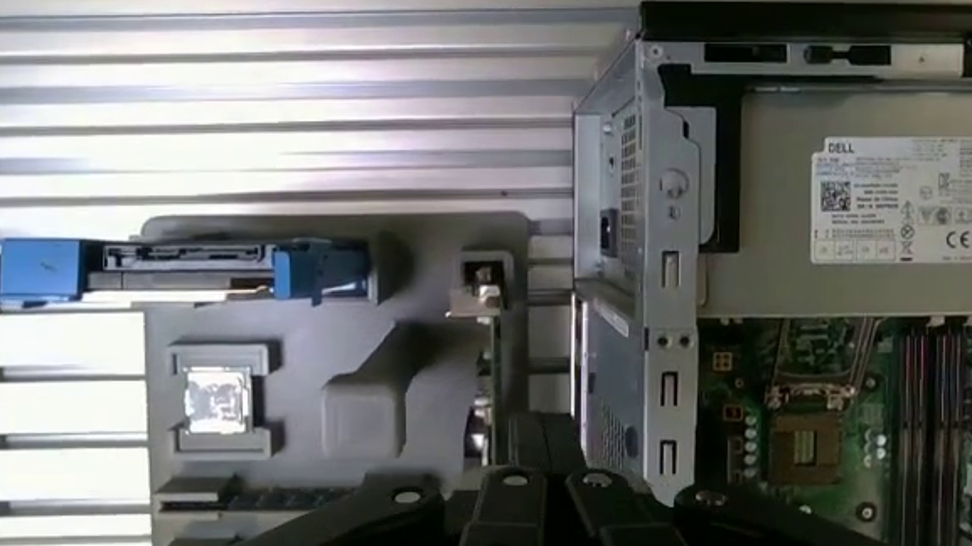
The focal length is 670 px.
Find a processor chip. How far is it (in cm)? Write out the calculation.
Position in the image: (218, 391)
Edge pixels: (186, 401), (251, 401)
Span in pixels = 251 - 186 = 65 px
Real span ≈ 3.5 cm
Depth = focal length · real span / span in pixels = 670 · 3.5 / 65 = 36.1 cm
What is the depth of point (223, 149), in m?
0.375
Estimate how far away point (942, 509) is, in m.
0.371
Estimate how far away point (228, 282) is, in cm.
22.4
